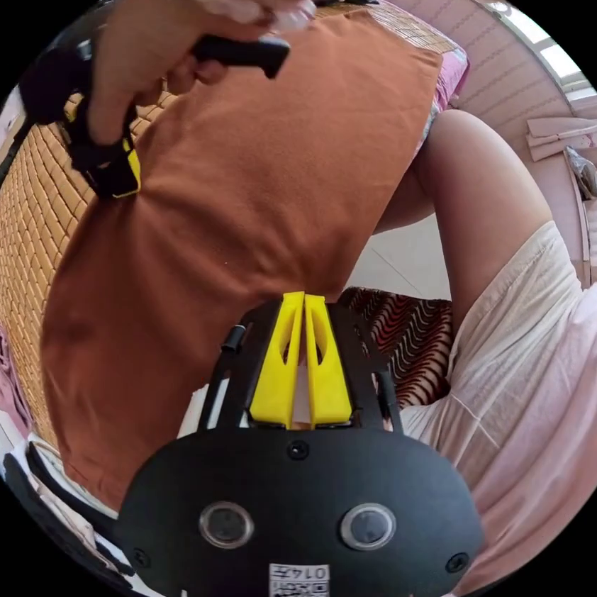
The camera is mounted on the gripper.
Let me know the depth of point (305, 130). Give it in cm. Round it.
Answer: 15 cm
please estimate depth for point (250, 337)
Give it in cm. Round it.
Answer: 9 cm
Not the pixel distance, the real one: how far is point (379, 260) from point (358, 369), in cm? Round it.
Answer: 92 cm
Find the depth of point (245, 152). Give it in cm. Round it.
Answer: 15 cm
